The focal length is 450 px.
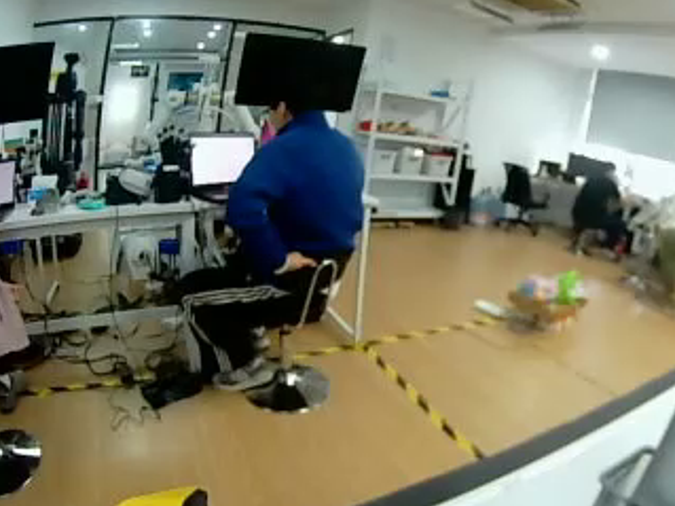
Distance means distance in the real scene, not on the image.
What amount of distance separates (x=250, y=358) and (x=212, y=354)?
0.171 meters

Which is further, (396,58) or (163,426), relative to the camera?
(396,58)

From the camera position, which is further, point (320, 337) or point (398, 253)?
point (398, 253)

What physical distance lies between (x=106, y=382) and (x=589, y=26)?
496.1cm

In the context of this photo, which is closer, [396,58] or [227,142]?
[227,142]

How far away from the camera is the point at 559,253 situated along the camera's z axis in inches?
174.52

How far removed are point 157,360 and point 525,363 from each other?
1858 mm

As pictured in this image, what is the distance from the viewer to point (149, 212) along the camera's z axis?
1578 mm

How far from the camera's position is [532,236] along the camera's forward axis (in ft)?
16.629

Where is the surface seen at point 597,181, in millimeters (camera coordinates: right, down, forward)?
(2700, -839, 4153)

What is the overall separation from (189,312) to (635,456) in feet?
5.163

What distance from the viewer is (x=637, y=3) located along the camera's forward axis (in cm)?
277.3

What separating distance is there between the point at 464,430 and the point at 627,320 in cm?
195.8

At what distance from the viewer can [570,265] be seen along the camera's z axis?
3.983m

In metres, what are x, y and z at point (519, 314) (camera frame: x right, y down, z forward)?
(1.183, 0.399, 2.740)

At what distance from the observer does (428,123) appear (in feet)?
16.311

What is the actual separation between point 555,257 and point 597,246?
0.972 m

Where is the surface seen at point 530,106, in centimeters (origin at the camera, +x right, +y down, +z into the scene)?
(230.8, -191.8, 510.0)

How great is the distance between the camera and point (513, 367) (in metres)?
2.082

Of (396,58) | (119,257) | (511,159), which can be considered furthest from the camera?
(511,159)

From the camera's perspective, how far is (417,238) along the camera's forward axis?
173.83 inches

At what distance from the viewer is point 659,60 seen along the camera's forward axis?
144.91 inches

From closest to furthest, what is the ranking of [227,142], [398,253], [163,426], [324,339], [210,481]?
[210,481], [163,426], [227,142], [324,339], [398,253]
